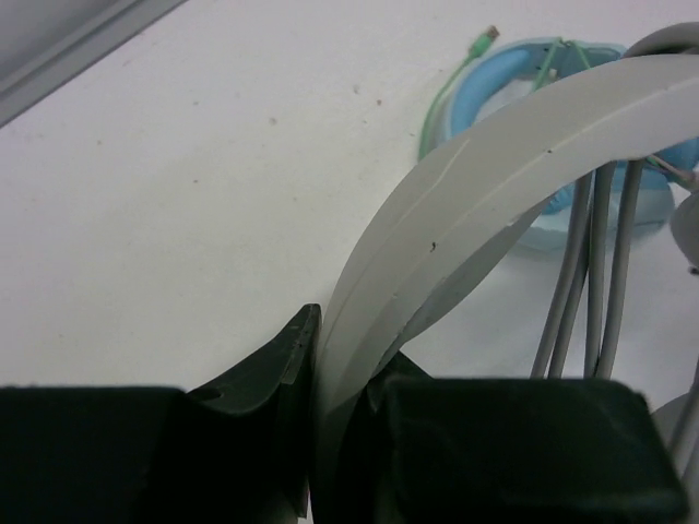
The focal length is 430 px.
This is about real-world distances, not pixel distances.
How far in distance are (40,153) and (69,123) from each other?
0.137 feet

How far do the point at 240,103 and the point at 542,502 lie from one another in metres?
0.457

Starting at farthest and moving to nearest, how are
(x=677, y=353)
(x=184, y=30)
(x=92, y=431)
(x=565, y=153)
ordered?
(x=184, y=30) → (x=677, y=353) → (x=565, y=153) → (x=92, y=431)

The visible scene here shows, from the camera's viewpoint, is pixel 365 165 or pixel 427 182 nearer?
pixel 427 182

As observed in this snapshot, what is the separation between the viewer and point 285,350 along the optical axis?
100 millimetres

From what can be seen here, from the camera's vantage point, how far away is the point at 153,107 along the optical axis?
0.431 meters

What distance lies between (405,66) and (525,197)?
40.8 centimetres

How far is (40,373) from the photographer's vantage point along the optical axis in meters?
0.415

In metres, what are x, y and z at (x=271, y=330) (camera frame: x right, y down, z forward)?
(-0.079, 0.060, 0.413)

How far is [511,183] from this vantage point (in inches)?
2.65

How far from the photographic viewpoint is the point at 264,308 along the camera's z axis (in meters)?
0.415

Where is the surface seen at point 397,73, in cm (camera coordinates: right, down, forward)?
(4.5, -19.5, 42.7)

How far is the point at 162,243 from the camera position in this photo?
42.1 centimetres

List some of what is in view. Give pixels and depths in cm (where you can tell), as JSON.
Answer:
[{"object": "white headband", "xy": [459, 207], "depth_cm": 7.1}, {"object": "thin grey cable", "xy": [595, 273]}]

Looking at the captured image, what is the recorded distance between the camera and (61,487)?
3.0 cm

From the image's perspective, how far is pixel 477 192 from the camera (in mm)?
70

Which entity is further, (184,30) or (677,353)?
(184,30)

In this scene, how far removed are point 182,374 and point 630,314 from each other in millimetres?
436
